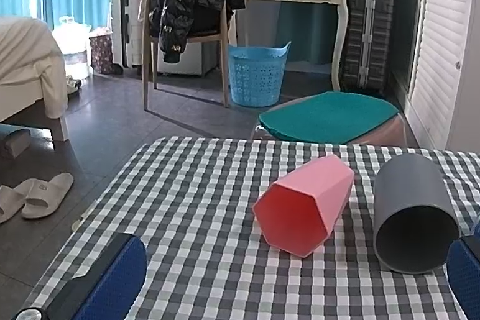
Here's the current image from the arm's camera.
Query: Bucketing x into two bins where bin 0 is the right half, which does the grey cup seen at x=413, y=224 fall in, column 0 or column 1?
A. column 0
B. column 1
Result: A.
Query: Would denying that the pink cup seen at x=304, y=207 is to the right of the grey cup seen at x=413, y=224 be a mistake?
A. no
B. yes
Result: A.
